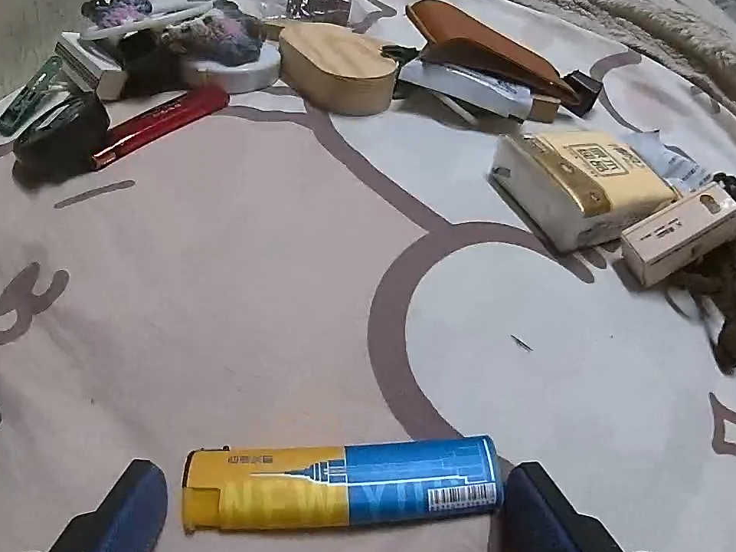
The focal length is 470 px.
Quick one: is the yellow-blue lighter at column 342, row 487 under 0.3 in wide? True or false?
False

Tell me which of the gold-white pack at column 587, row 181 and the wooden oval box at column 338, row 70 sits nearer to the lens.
The gold-white pack, I think.

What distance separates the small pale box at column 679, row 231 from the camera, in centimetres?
Roughly 14.9 cm.

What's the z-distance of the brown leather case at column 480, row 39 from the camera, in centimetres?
The brown leather case at column 480, row 39 sits about 20.1 cm away.

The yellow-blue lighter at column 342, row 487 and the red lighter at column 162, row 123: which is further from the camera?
Looks like the red lighter.

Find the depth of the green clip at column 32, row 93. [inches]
It's 7.7 in away.

